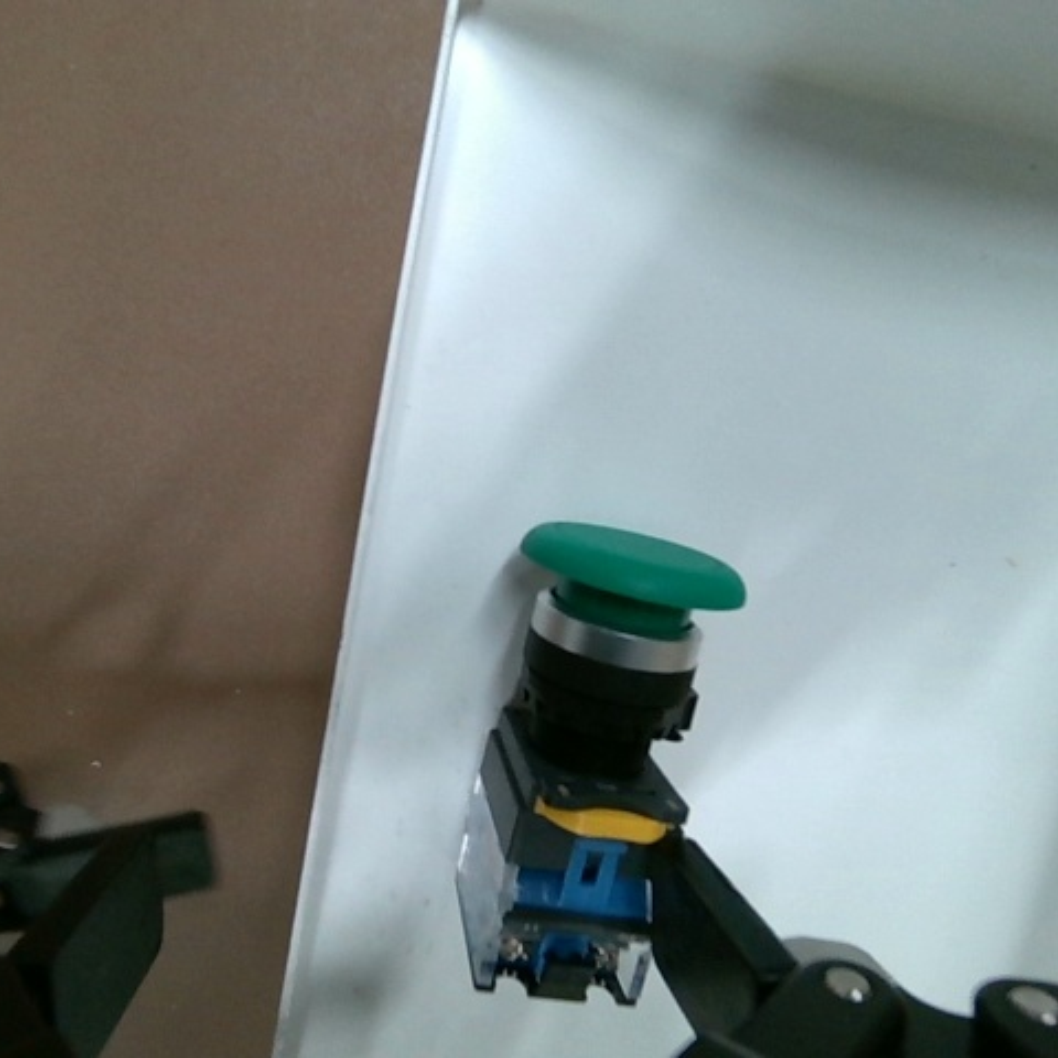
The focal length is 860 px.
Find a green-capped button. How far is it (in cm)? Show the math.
Pixel: (627, 583)
Endpoints: (527, 557), (732, 608)
Apparent span = √((732 - 527)² + (608 - 557)²) = 211 px
True span ≈ 5.1 cm
Distance from the camera = focal length × true span / apparent span = 860 × 5.1 / 211 = 20.8 cm
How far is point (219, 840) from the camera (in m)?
0.26
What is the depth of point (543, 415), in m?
0.24
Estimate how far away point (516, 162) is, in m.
0.23
